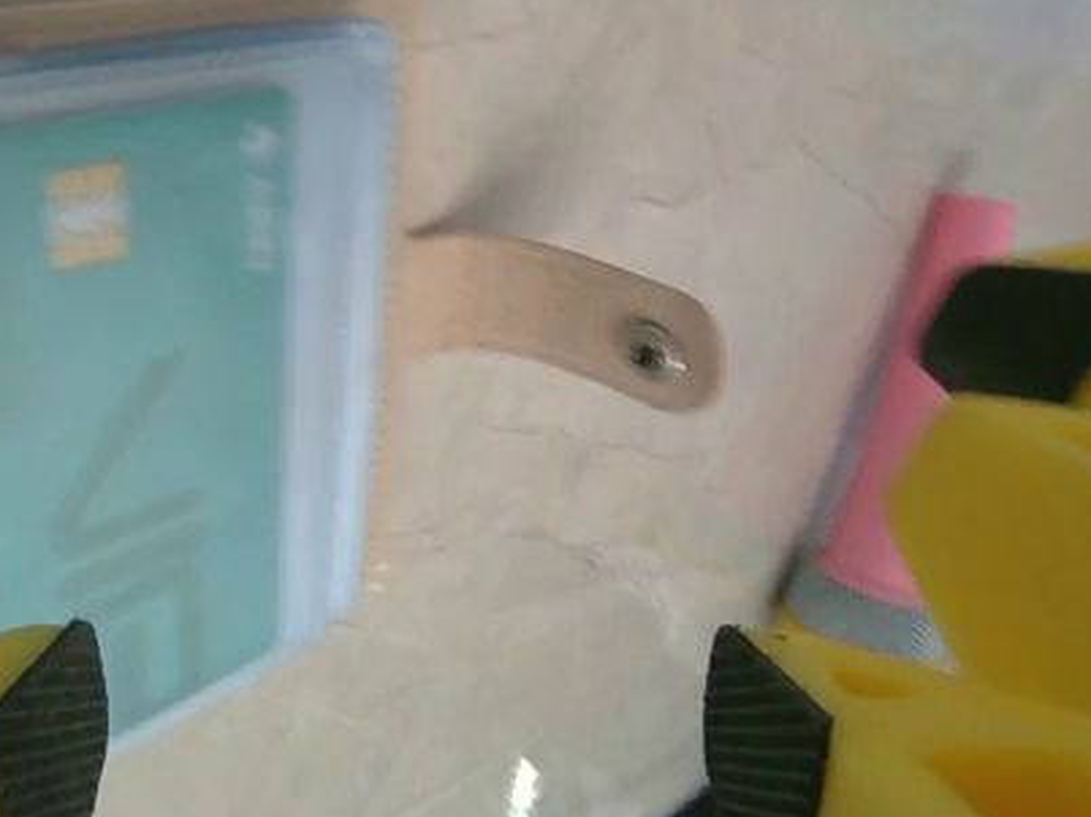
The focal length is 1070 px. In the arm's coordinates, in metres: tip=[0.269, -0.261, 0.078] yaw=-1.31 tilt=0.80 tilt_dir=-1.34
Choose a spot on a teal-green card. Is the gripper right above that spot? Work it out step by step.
Teal-green card: at (47, 302)
Spot straight below the gripper: (96, 447)
Gap right in the picture ≈ -0.002 m
Gap up in the picture ≈ 0.019 m
Picture right, in the arm's axes = (cos(yaw), sin(yaw)) = (cos(-1.31), sin(-1.31)) = (0.258, -0.966)
Picture up, in the arm's axes = (-sin(yaw), cos(yaw)) = (0.966, 0.258)
Move = gap right * picture right + gap up * picture up = -0.002 * (0.258, -0.966) + 0.019 * (0.966, 0.258) = (0.018, 0.007) m
Goal = tip + move = (0.269, -0.261) + (0.018, 0.007) = (0.287, -0.254) m
Distance to move = sqrt(0.018^2 + 0.007^2) = 0.019 m
Lined up (within 0.02 m)? 0.019 < 0.02, so yes
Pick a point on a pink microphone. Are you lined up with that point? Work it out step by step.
Pink microphone: at (856, 595)
Spot straight below the gripper: (96, 447)
Gap right in the picture ≈ 0.246 m
Gap up in the picture ≈ -0.180 m
Picture right, in the arm's axes = (cos(yaw), sin(yaw)) = (cos(-1.31), sin(-1.31)) = (0.258, -0.966)
Picture up, in the arm's axes = (-sin(yaw), cos(yaw)) = (0.966, 0.258)
Move = gap right * picture right + gap up * picture up = 0.246 * (0.258, -0.966) + (-0.180) * (0.966, 0.258) = (-0.110, -0.284) m
Goal = tip + move = (0.269, -0.261) + (-0.110, -0.284) = (0.159, -0.545) m
Distance to move = sqrt((-0.110)^2 + (-0.284)^2) = 0.305 m
Lined up (within 0.02 m)? 0.305 >= 0.02, so no
